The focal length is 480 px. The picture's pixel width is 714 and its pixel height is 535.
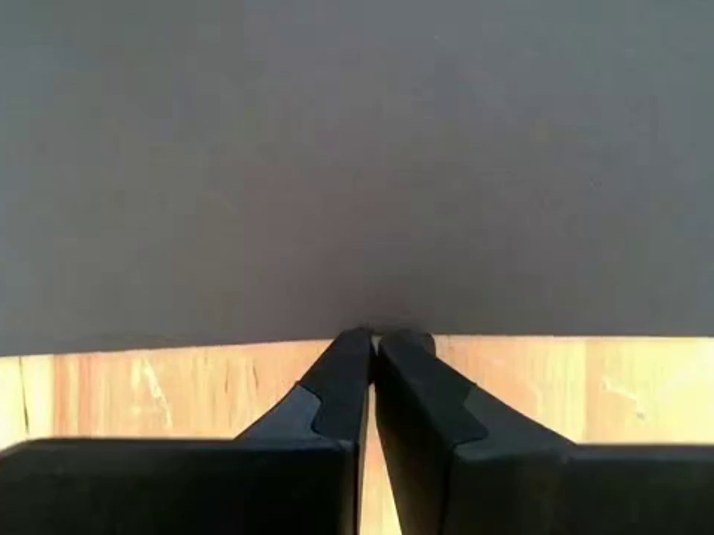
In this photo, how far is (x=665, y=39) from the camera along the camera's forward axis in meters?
0.098

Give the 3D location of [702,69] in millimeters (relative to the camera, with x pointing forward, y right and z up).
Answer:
(98, 67, 38)

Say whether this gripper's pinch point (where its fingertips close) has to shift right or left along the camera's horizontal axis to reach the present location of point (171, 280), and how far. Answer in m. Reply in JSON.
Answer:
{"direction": "left", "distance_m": 0.042}

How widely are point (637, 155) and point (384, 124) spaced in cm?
5.0

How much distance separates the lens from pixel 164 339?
0.339 feet

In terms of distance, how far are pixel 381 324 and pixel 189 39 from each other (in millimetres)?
73

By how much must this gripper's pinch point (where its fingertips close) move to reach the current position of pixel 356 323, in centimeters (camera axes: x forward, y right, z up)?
(-0.8, -0.2, 0.8)

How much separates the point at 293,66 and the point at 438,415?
0.075 metres

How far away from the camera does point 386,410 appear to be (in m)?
0.083

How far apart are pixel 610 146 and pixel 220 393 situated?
95 millimetres

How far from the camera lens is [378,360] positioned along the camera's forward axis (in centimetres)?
9.1

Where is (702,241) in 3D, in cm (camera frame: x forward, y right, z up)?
(9.9, 6.8, 0.5)

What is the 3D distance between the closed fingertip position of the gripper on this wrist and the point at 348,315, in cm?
1.3

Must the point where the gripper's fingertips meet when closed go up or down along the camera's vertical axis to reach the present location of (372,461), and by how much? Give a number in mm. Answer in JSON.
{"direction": "down", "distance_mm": 22}

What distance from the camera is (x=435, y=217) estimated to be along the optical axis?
100mm

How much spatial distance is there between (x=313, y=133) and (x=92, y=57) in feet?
0.171

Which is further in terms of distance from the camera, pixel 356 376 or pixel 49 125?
pixel 49 125

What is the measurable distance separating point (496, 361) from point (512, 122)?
4.9cm

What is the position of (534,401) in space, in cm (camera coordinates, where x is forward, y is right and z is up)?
(10.1, 3.6, -2.8)

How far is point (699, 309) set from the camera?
9.9 cm

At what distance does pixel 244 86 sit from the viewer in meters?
0.101

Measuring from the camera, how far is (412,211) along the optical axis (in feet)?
0.330

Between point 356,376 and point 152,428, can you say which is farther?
point 152,428

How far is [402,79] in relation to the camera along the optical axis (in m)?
0.100
